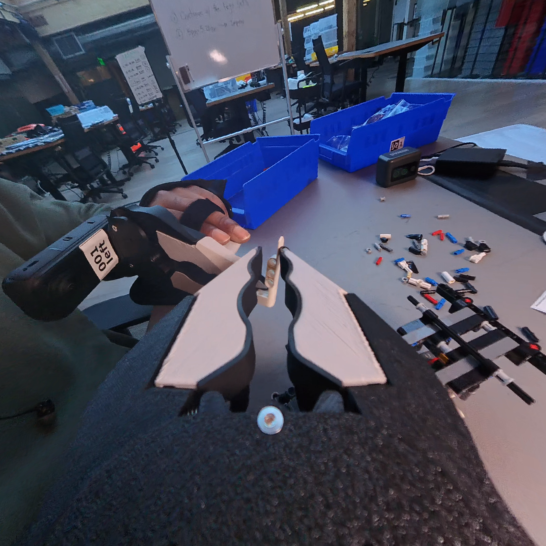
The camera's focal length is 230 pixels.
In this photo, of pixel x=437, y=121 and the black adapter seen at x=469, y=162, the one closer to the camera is the black adapter seen at x=469, y=162.
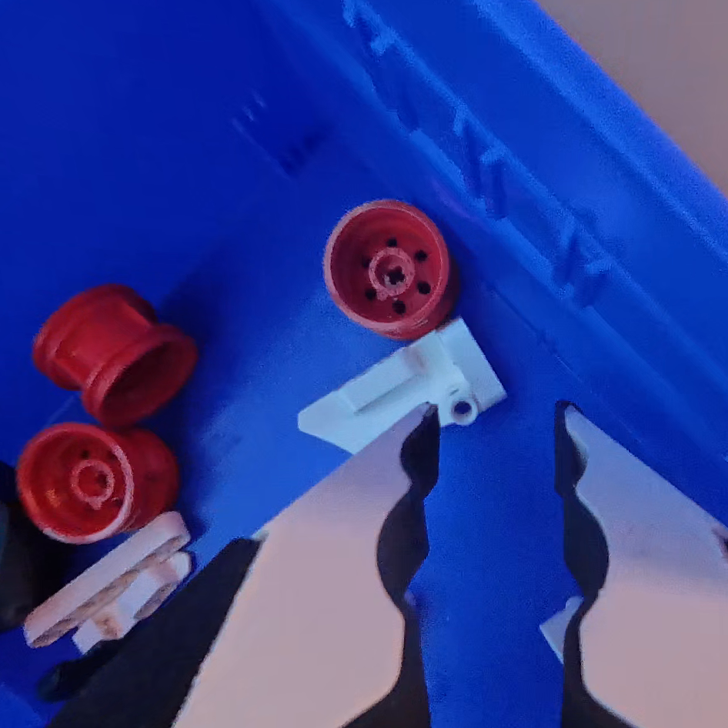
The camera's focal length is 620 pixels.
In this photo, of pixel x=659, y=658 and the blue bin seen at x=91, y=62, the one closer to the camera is pixel x=659, y=658.
